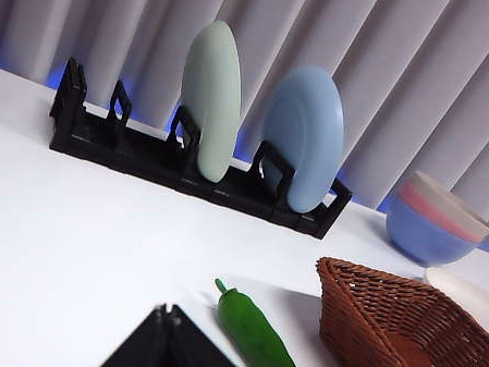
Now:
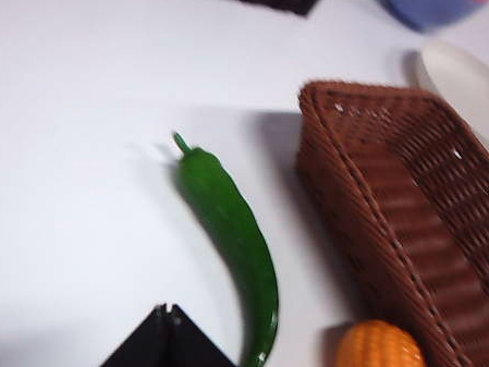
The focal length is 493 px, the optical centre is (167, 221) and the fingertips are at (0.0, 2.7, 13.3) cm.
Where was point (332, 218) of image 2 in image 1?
out of view
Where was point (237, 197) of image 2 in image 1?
[270, 330]
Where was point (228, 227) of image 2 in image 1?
[262, 353]
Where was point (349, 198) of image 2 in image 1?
[370, 346]
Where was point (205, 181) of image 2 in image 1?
[241, 314]
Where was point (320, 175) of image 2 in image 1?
[341, 330]
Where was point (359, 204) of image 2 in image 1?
[382, 350]
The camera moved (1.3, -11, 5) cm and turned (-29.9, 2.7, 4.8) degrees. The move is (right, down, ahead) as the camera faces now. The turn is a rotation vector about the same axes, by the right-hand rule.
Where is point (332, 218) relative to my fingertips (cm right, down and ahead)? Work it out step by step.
In image 1: out of view, so can't triangulate
Depth by eye ≈ 37.0 cm
Right of the camera = (x - centre x) * depth / focal length = (332 - 167) * 37.0 / 493 = 12.4 cm
Down from the camera = (y - centre y) * depth / focal length = (218 - 221) * 37.0 / 493 = -0.2 cm
From the fingertips = (right, down, depth) - fingertips = (12.4, -0.2, 37.0) - (0.0, 2.7, 13.3) = (12.4, -2.9, 23.7) cm
Between the fingers? no
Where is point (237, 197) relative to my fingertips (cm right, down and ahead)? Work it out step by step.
In image 1: (270, 330)
Lens distortion: small
Corrected for the turn = (270, 330) rotated by (29.9, -2.7, -4.8) degrees = (246, 58)
Shift in y = 58 - 197 = -139 px
Pixels from centre = 58 - 221 = -163 px
Depth = (focal length * move down - pixels from centre * move ahead) / shift = (493 * (-11) - (-163) * 5) / (-139) = (-5423 - (-815)) / (-139) = -4608 / (-139) = 33.2 cm
Right of the camera = (x - centre x) * depth / focal length = (237 - 167) * 33.2 / 493 = 4.7 cm
Down from the camera = (y - centre y) * depth / focal length = (197 - 221) * 33.2 / 493 = -1.6 cm
From the fingertips = (right, down, depth) - fingertips = (4.7, -1.6, 33.2) - (0.0, 2.7, 13.3) = (4.7, -4.3, 19.9) cm
Between the fingers? no
